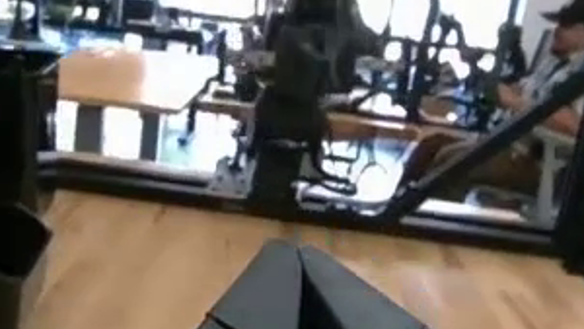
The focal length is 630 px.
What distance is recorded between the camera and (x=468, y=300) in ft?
1.865

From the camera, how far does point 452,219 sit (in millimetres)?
746

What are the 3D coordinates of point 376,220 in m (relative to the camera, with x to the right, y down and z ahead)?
(0.092, 0.063, 0.713)

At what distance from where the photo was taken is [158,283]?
51.8 centimetres

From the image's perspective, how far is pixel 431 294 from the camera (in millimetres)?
566

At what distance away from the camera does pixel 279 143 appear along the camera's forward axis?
2.463 ft

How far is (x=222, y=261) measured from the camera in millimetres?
573

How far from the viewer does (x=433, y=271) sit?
24.36 inches

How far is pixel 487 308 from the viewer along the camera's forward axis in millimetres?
556

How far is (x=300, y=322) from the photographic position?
81 millimetres
